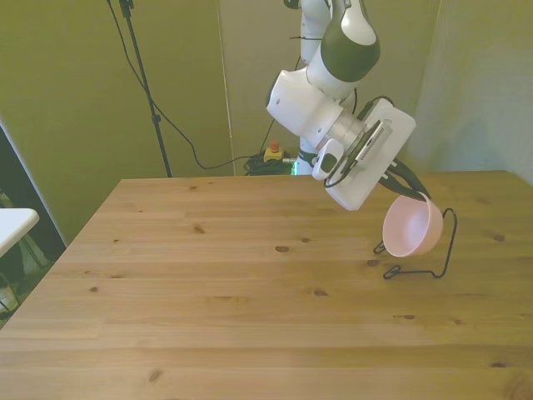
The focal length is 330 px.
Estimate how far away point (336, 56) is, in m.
0.521
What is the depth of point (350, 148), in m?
0.573
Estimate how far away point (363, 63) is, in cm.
52.5
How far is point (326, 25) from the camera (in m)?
0.722
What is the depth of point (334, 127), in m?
0.557
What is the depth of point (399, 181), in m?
0.590
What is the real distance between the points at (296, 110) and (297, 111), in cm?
0.3
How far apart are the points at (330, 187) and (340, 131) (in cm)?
9.8
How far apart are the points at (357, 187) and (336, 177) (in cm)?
4.4
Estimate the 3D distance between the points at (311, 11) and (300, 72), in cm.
17.5
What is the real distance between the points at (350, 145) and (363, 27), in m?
0.186
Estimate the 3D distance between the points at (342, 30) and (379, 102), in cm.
14.7
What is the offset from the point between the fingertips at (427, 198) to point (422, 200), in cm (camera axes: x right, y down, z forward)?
-1.4, 0.3, -1.1
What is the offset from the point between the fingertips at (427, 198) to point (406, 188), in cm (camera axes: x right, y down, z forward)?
-4.3, -1.8, -1.1
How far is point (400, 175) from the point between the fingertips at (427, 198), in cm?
6.9
